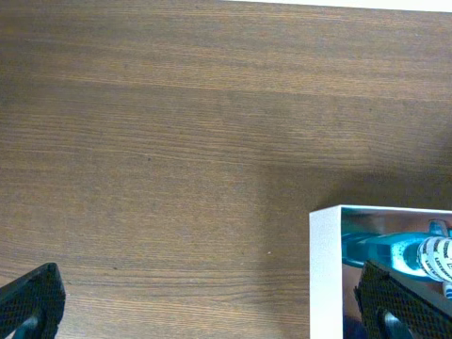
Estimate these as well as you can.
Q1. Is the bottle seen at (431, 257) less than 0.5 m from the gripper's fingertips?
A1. Yes.

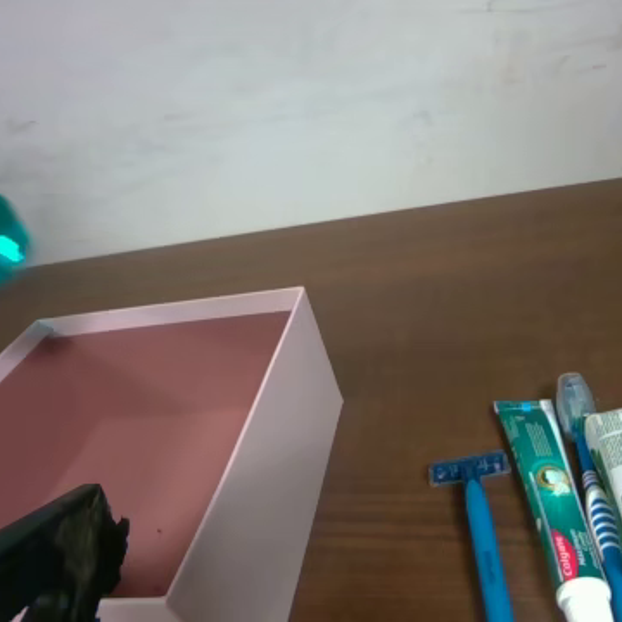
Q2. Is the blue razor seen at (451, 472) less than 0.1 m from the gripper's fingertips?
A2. No.

